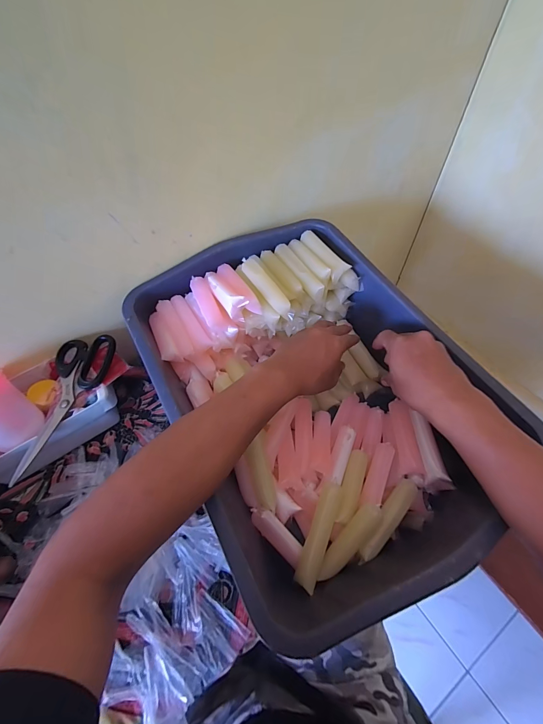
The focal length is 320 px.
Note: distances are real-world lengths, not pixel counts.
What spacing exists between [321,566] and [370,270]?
40.2 cm

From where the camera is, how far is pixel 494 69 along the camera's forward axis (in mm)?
581

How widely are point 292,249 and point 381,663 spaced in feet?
2.05

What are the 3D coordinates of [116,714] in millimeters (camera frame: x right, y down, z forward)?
(-164, 374, 340)

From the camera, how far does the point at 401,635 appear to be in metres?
0.93

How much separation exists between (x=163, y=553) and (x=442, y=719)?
924 mm

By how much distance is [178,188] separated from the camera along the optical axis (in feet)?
1.45

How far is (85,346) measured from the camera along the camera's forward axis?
1.582 feet

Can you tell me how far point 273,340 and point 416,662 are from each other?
100.2 cm

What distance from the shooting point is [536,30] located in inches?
20.17

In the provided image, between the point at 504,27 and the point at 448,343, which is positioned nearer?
the point at 448,343

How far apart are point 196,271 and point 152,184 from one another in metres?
0.13

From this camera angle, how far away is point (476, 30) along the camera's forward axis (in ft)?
1.78

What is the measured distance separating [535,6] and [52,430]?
95.5 centimetres

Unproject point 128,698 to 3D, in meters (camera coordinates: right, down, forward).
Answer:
(-0.154, 0.361, 0.344)

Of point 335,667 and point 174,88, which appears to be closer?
point 174,88

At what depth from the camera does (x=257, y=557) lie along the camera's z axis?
381mm

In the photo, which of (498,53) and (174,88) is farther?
(498,53)

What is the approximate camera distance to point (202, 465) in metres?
0.29

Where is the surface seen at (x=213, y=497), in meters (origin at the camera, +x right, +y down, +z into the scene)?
(-0.058, 0.136, 0.322)

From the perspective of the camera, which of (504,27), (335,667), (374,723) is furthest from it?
(504,27)

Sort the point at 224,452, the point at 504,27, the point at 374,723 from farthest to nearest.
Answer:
the point at 504,27
the point at 374,723
the point at 224,452

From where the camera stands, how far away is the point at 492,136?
635mm
